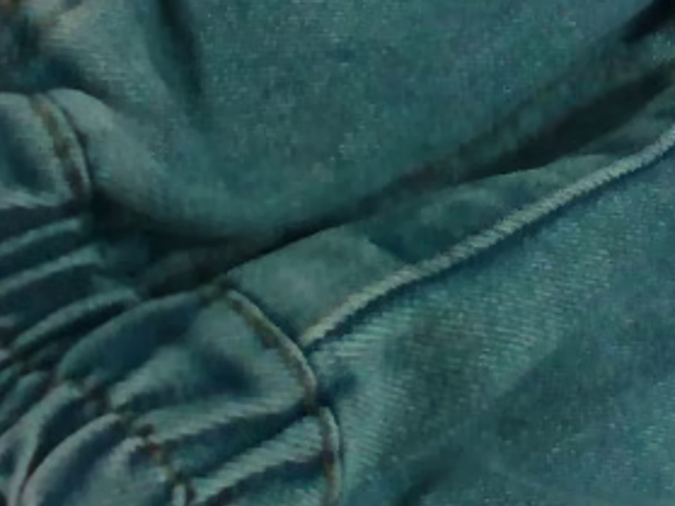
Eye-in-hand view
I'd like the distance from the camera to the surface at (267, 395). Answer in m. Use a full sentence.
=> The camera depth at the surface at (267, 395) is 0.207 metres.
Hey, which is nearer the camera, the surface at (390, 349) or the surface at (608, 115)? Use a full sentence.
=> Of the surface at (390, 349) and the surface at (608, 115), nearest the camera position is the surface at (390, 349).
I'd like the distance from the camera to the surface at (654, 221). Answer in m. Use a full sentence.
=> From where the picture was taken, the surface at (654, 221) is about 0.261 metres away.
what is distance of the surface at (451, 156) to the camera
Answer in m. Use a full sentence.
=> Measured from the camera, the surface at (451, 156) is 0.255 metres away.
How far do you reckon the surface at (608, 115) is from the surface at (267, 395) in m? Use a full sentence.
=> In the real scene, the surface at (608, 115) and the surface at (267, 395) are separated by 0.104 metres, point to point.
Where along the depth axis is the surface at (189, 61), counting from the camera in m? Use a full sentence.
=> The surface at (189, 61) has a depth from the camera of 0.234 metres.
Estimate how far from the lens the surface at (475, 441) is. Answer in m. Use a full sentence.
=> The depth of the surface at (475, 441) is 0.246 metres.
